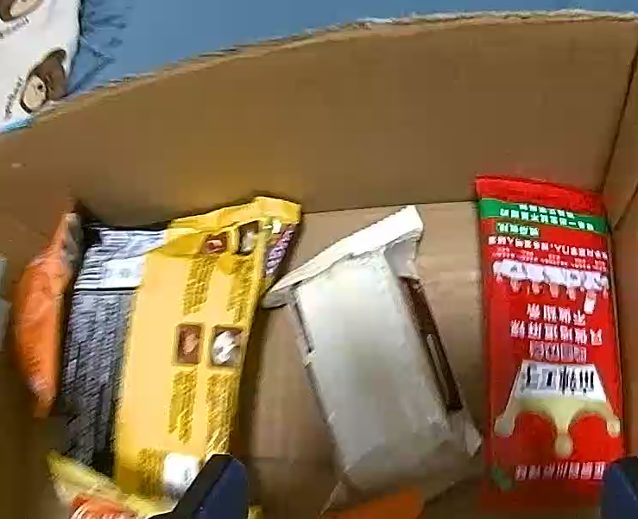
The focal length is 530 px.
**Of the cardboard box near (341, 114) and pixel (203, 191), which sits deeper in the scene?**
pixel (203, 191)

**Of pixel (479, 26) and the red packet near (552, 338), which sits deeper in the scene?**
red packet near (552, 338)

**Of pixel (178, 47) and pixel (245, 69), which sits deeper in the scene?**
pixel (178, 47)

**Of pixel (351, 284) and pixel (297, 17), which sits deeper in the scene?**
pixel (297, 17)

**How far into the scene is pixel (331, 513), counting from the camera? Report lengths in inches.**
7.6

**Could you work out the distance between the red packet near (552, 338) and the cardboard box near (341, 114)? Report lengths in inches.**
4.6

**In the actual world, pixel (479, 26) is how far from pixel (297, 17)? Report lengths in inches.**
29.8

